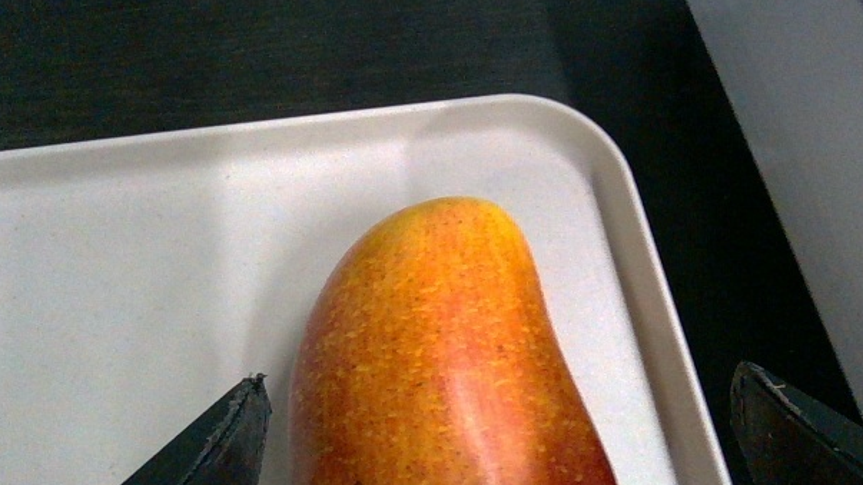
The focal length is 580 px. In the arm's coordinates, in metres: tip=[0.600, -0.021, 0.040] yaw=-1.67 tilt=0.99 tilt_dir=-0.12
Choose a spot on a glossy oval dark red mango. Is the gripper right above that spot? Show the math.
Glossy oval dark red mango: at (454, 427)
Going straight down, the gripper lands at: (493, 386)
Error right in the picture ~ -0.007 m
Error up in the picture ~ -0.007 m
Picture right, in the arm's axes = (cos(yaw), sin(yaw)) = (cos(-1.67), sin(-1.67)) = (-0.099, -0.995)
Picture up, in the arm's axes = (-sin(yaw), cos(yaw)) = (0.995, -0.099)
Move = error right * picture right + error up * picture up = -0.007 * (-0.099, -0.995) + (-0.007) * (0.995, -0.099) = (-0.006, 0.008) m
Target = tip + move = (0.600, -0.021) + (-0.006, 0.008) = (0.594, -0.013) m
Distance to move = sqrt((-0.006)**2 + 0.008**2) = 0.010 m
Lined up (within 0.02 m)? 0.010 < 0.02, so yes
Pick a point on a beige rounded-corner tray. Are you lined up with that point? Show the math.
Beige rounded-corner tray: at (118, 311)
Going straight down, the gripper lands at: (493, 386)
Error right in the picture ~ -0.101 m
Error up in the picture ~ 0.036 m
Picture right, in the arm's axes = (cos(yaw), sin(yaw)) = (cos(-1.67), sin(-1.67)) = (-0.099, -0.995)
Picture up, in the arm's axes = (-sin(yaw), cos(yaw)) = (0.995, -0.099)
Move = error right * picture right + error up * picture up = -0.101 * (-0.099, -0.995) + 0.036 * (0.995, -0.099) = (0.046, 0.097) m
Target = tip + move = (0.600, -0.021) + (0.046, 0.097) = (0.646, 0.076) m
Distance to move = sqrt(0.046**2 + 0.097**2) = 0.107 m
Lined up (within 0.02 m)? 0.107 >= 0.02, so no
